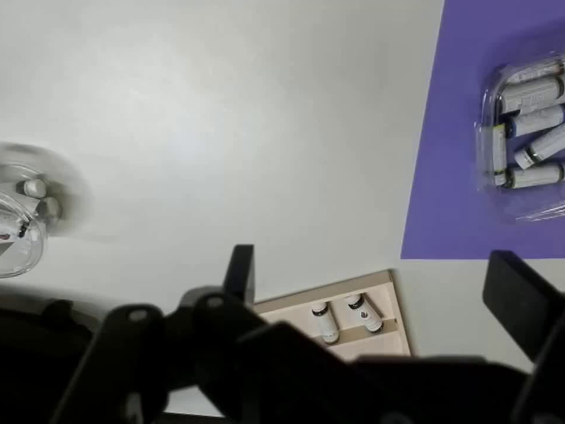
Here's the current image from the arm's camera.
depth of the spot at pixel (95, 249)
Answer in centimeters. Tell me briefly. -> The spot at pixel (95, 249) sits about 56 cm away.
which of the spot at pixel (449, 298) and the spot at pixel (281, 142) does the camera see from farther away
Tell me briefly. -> Probably the spot at pixel (449, 298).
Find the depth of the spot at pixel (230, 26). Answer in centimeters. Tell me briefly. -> Estimated at 43 cm.
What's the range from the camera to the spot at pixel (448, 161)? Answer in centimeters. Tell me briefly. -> Close to 51 cm.
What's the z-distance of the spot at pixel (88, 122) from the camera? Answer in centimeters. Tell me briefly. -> Maybe 48 cm.
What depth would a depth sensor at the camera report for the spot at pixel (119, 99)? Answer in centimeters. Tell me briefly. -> It's 47 cm away.
